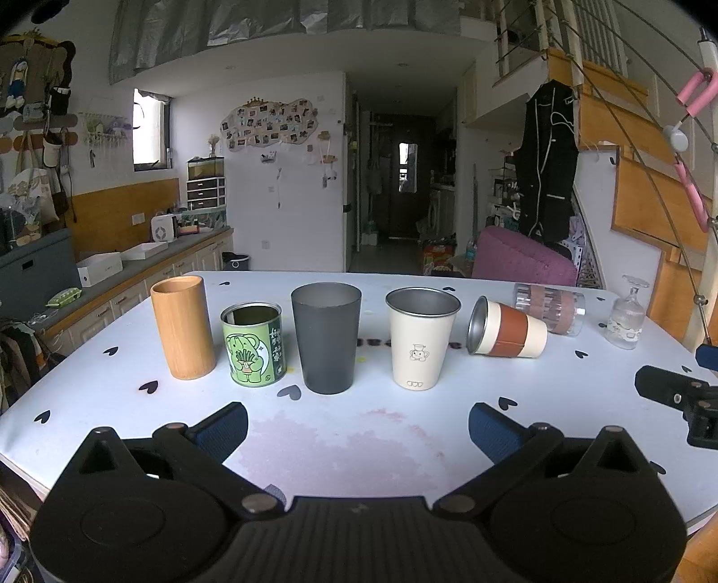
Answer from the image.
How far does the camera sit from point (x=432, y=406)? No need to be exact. Approximately 0.3 meters.
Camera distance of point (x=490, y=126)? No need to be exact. Close to 2.0 meters.
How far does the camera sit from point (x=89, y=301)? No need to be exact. The depth is 1.2 meters.
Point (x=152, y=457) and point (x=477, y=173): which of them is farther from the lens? Point (x=477, y=173), it's more distant.
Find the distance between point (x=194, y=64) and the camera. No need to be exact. 1.6 meters from the camera.
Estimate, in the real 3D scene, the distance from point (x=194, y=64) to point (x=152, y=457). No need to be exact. Estimated: 2.7 meters.
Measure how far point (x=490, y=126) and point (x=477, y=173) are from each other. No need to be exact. That's roughly 0.5 meters.
